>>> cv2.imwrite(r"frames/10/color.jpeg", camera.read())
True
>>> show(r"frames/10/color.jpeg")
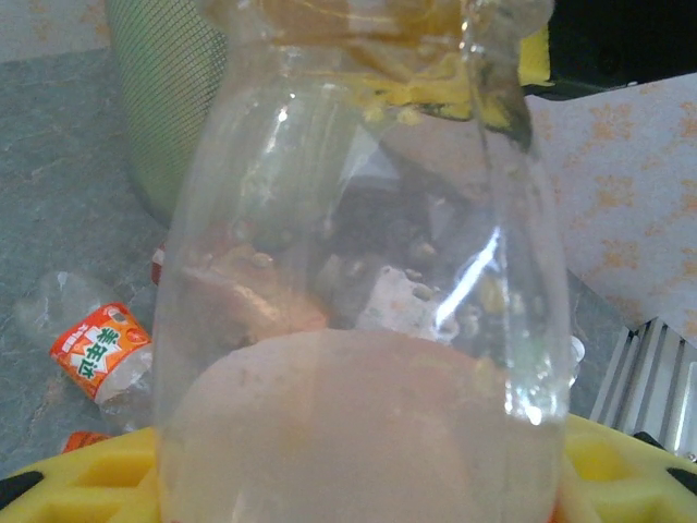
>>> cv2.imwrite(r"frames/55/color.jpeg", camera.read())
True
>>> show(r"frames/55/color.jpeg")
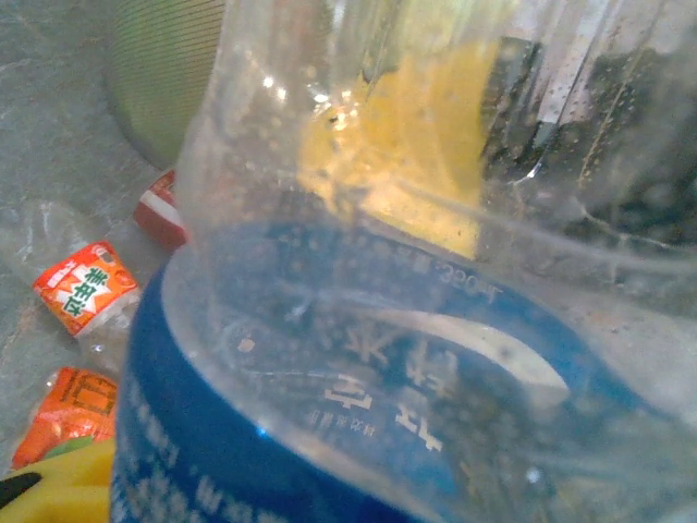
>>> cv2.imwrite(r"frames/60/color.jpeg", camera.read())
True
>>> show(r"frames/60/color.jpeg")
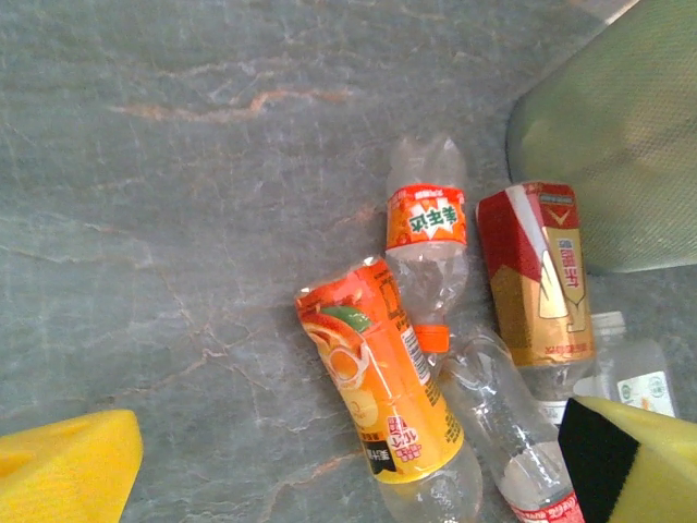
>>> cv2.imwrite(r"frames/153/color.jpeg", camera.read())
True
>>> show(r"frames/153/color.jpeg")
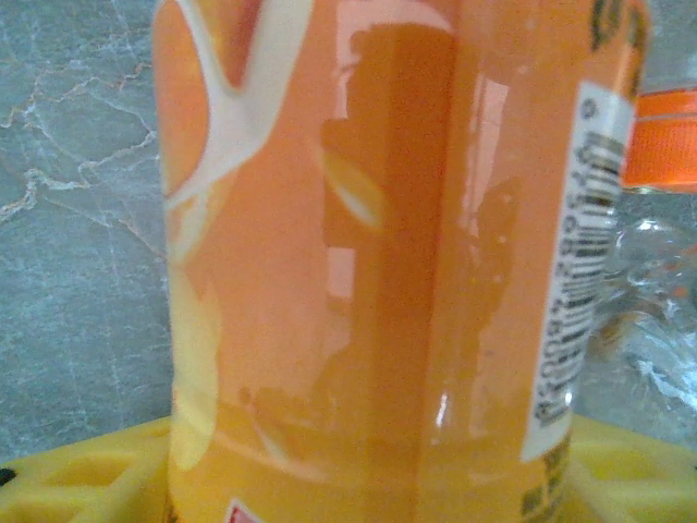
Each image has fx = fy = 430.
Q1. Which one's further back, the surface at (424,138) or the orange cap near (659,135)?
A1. orange cap near (659,135)

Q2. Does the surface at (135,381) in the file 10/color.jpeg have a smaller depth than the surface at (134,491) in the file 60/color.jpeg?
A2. nope

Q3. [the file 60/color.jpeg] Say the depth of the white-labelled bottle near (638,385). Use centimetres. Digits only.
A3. 34.1

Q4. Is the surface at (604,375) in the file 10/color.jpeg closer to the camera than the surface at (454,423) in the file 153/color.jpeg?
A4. nope

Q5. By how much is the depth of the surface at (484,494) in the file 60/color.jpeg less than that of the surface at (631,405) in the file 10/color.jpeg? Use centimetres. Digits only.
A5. 17.8

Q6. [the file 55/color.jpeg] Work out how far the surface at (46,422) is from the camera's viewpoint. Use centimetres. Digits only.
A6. 23.4

